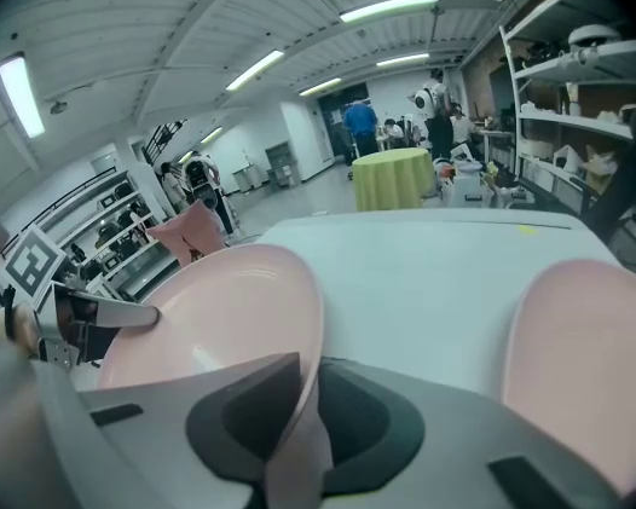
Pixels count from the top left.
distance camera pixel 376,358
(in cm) 12.1 centimetres
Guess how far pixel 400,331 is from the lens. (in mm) 133 millimetres
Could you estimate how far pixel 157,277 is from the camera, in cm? 259.6 centimetres
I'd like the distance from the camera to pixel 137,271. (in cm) 277.1 centimetres
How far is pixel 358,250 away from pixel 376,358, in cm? 14.6 centimetres
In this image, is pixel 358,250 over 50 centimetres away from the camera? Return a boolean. False
